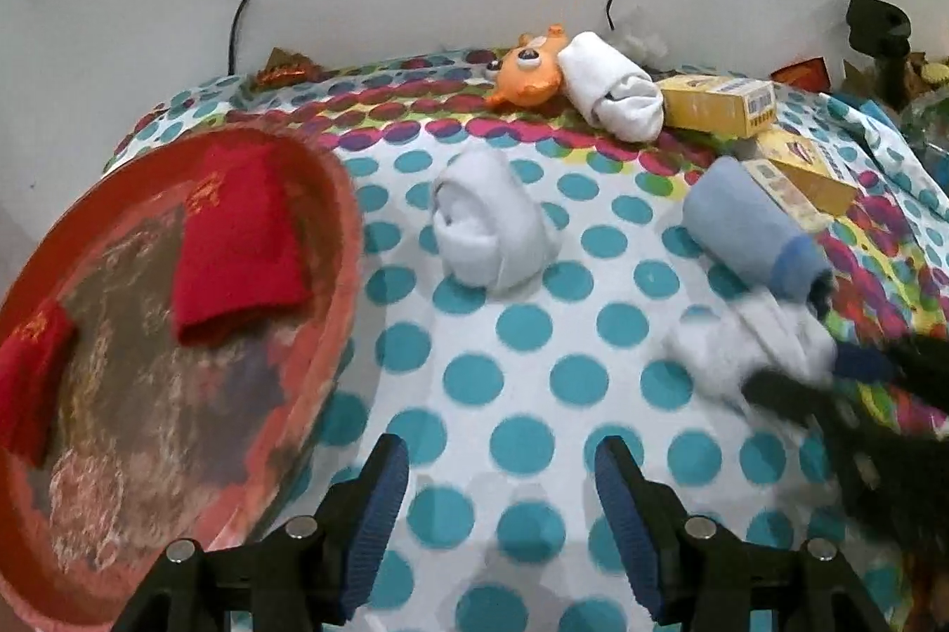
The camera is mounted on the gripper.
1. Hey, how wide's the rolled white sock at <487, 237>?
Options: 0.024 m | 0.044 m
0.044 m
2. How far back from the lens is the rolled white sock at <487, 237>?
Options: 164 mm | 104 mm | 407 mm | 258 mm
164 mm
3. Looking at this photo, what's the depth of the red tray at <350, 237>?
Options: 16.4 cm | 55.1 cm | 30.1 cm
16.4 cm
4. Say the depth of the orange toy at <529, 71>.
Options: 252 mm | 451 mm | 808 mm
252 mm
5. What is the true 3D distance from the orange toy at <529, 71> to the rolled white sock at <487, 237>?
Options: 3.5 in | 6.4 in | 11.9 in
6.4 in
